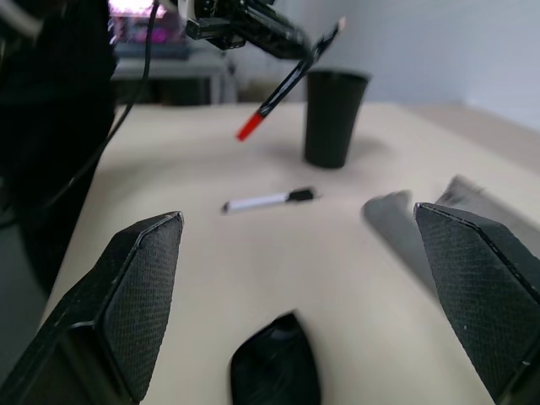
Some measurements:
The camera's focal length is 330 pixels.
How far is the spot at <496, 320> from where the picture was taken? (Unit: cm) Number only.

6.6

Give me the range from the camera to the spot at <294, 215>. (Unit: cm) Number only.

34.7

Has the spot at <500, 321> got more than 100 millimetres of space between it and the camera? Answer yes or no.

no

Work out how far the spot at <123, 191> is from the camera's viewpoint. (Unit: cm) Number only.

37.3

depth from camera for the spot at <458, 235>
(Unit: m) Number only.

0.079

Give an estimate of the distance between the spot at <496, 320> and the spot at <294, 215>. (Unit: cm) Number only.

28.2

